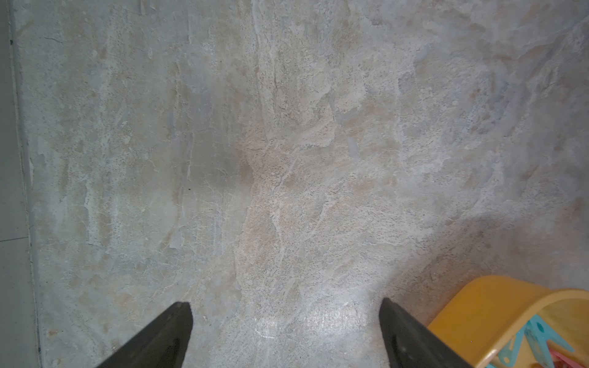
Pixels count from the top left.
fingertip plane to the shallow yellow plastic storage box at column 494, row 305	43 mm
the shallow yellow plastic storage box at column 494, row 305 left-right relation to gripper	right
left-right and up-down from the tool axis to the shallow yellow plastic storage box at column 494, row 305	right 162 mm and down 60 mm
